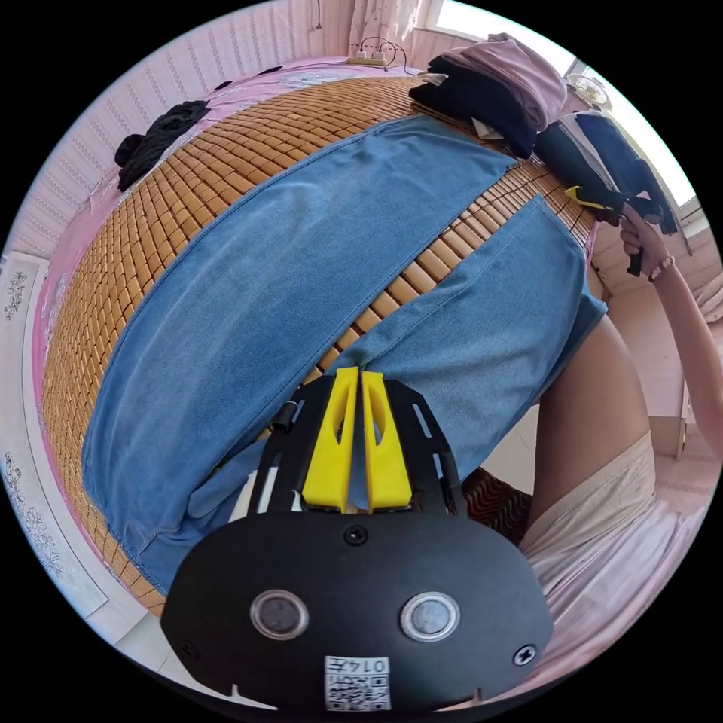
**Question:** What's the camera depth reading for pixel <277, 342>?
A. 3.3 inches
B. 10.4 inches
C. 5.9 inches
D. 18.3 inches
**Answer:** C.

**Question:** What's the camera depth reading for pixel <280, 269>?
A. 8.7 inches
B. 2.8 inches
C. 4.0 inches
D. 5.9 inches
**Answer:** D.

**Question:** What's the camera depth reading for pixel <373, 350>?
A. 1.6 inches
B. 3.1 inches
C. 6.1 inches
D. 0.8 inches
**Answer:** C.

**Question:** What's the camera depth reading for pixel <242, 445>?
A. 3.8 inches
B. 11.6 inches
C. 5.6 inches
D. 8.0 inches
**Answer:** C.

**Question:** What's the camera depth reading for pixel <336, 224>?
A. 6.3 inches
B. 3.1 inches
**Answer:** A.

